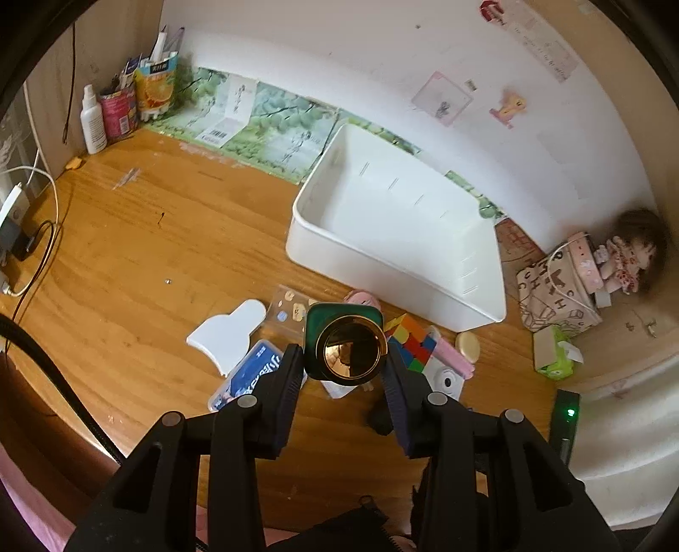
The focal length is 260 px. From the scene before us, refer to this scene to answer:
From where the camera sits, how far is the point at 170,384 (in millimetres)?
207

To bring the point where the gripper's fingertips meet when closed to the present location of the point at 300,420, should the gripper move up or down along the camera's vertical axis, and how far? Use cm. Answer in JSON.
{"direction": "down", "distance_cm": 10.8}

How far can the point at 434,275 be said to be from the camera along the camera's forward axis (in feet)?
1.344

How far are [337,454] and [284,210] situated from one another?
0.317 metres

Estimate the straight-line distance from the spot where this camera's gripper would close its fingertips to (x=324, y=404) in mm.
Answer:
163

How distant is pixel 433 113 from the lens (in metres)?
0.322

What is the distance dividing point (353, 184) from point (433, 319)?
25.9 centimetres

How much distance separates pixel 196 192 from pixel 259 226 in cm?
11.0

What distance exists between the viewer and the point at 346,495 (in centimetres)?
22.0

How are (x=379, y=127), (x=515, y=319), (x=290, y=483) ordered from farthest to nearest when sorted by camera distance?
(x=515, y=319)
(x=379, y=127)
(x=290, y=483)

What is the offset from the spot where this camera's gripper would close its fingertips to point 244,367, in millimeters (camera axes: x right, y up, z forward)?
(-87, -40, 87)

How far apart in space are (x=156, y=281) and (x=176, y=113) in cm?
37.3

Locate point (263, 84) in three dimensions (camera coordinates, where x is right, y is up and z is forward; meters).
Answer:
(-0.130, 0.338, 0.333)

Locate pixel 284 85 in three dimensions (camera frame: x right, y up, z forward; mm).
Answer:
(-91, 327, 333)

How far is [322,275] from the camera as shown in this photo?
1.083 ft

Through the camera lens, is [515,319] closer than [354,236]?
No

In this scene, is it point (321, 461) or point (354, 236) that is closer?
point (321, 461)

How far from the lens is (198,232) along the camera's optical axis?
0.287 metres

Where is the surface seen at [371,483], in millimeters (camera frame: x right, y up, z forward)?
(36, -229, 236)

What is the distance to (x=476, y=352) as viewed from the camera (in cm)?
35.8

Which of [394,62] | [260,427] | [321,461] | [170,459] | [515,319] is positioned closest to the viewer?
[170,459]

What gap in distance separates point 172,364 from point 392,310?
0.915ft

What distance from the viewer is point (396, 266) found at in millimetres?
268

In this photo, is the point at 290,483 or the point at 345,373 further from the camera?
the point at 290,483

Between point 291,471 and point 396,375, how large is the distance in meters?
0.217

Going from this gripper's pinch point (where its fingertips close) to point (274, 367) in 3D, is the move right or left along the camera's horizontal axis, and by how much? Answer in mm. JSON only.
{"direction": "left", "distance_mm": 61}

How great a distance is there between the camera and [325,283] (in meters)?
0.327
